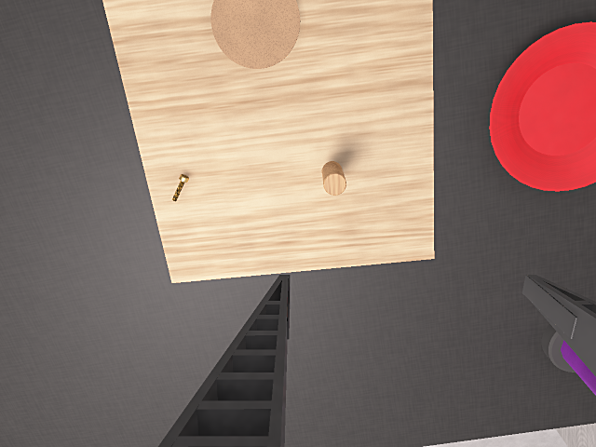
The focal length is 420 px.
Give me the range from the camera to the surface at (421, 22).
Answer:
453 millimetres
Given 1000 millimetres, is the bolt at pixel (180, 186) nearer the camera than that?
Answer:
yes
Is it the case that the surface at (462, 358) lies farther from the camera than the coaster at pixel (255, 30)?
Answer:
yes
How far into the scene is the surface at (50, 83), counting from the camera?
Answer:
486 millimetres
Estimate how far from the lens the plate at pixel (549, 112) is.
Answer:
479 millimetres
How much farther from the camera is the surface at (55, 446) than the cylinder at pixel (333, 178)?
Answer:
232 millimetres
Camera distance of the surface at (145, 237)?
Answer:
549 millimetres
